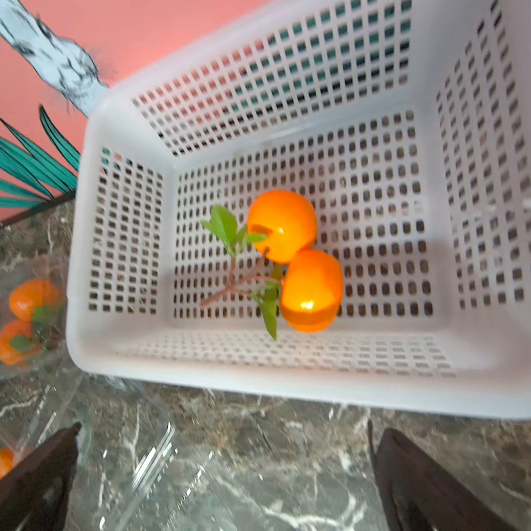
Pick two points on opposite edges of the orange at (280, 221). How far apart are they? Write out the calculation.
True size ≈ 5.5 cm
Endpoints: (261, 194), (300, 250)
Size in pixels = √((300 - 261)² + (250 - 194)²) = 68 px
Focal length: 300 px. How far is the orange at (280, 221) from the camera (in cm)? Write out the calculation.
Distance from the camera = focal length × true size / size in pixels = 300 × 5.5 / 68 = 24.3 cm
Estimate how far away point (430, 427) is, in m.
0.23
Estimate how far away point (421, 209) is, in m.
0.25
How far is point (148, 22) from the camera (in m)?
0.28
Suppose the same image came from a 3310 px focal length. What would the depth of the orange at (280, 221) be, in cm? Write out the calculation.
Distance from the camera = focal length × true size / size in pixels = 3310 × 5.5 / 68 = 267.7 cm
